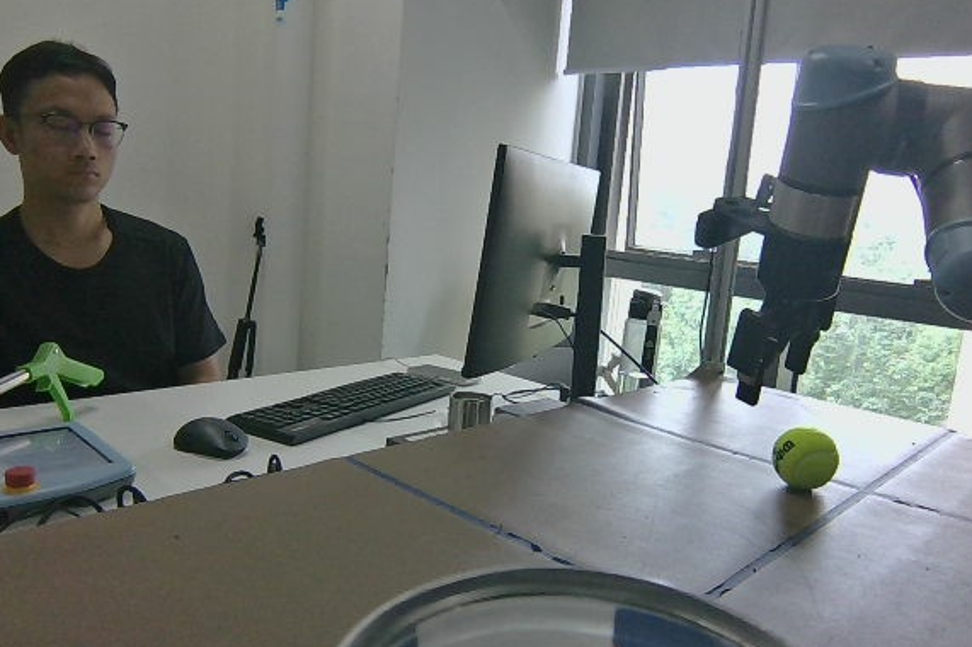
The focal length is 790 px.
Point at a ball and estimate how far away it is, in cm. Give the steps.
Pixel: (804, 452)
Edge pixels: (805, 428), (805, 489)
Apparent size = 489 − 428 = 61 px
Physical size ≈ 6.4 cm
Depth = focal length × physical size / apparent size = 790 × 6.4 / 61 = 82.9 cm
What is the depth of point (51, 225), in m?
1.41
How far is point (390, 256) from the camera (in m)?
2.50
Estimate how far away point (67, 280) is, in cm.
141.7
